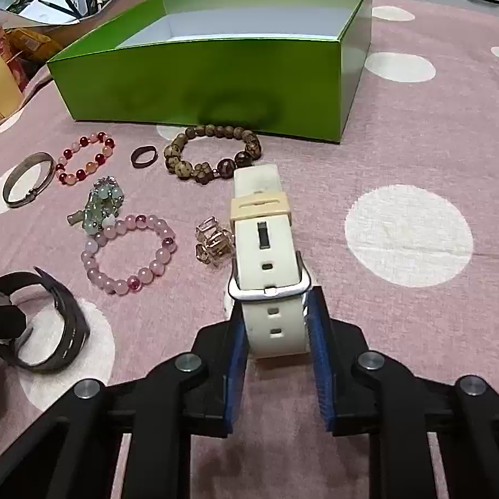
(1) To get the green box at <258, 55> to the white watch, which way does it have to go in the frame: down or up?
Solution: Down
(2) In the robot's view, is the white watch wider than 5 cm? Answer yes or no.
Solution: No
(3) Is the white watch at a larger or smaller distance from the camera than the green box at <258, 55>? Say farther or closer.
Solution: Closer
